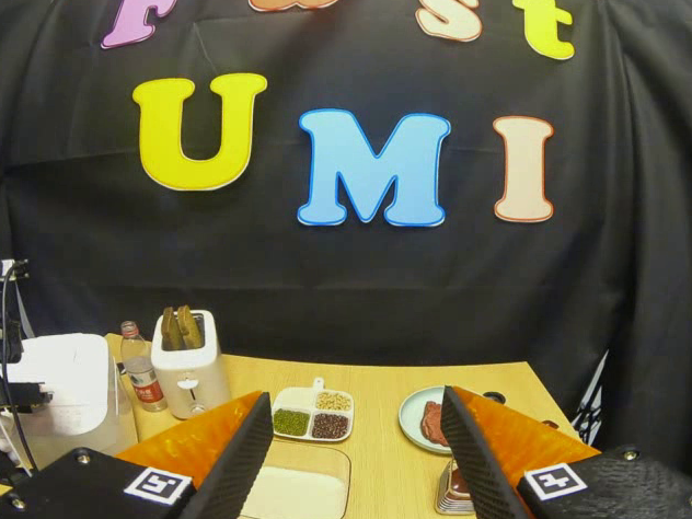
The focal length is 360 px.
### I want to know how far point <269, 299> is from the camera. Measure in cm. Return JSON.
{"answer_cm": 85}

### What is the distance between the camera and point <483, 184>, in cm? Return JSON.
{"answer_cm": 80}

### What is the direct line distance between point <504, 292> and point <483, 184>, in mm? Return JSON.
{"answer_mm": 325}

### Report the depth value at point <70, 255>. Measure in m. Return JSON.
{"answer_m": 0.71}

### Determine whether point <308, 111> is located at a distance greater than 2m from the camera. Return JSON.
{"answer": false}

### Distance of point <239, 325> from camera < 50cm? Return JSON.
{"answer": false}

